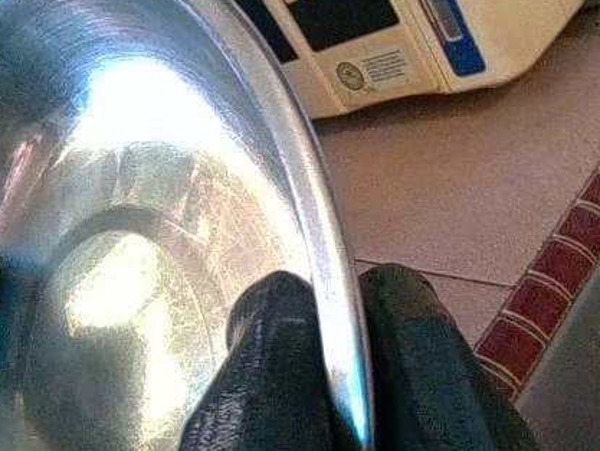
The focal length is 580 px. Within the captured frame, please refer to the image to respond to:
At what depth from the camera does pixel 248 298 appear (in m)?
0.083

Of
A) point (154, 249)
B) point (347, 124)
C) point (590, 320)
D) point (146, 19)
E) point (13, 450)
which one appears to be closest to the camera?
point (146, 19)

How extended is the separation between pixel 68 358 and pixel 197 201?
0.064 metres

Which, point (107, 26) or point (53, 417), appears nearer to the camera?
point (107, 26)

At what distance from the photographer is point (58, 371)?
0.515ft

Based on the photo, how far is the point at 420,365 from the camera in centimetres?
6.5

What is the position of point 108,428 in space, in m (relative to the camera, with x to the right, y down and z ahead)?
(-0.048, 0.050, 0.140)

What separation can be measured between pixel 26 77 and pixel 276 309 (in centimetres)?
11.6

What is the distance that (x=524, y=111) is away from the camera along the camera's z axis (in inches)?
11.47

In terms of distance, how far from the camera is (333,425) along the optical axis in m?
0.065

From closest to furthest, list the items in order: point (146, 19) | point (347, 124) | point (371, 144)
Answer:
point (146, 19)
point (371, 144)
point (347, 124)

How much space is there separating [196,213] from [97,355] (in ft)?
0.164

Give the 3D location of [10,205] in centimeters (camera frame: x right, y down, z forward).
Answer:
(-8.8, -0.6, 17.3)

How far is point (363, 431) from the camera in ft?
0.211

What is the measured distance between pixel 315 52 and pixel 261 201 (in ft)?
0.833

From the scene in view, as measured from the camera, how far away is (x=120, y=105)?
0.469 feet

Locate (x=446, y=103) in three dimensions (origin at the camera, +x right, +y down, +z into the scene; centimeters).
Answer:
(8.6, -7.2, 34.3)

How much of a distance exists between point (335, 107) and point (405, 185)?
93 millimetres

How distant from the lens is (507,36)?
0.273m

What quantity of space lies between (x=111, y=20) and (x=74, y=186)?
0.174 feet

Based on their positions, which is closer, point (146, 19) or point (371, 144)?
point (146, 19)

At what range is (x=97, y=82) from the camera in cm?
14.4

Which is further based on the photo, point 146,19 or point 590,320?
point 590,320
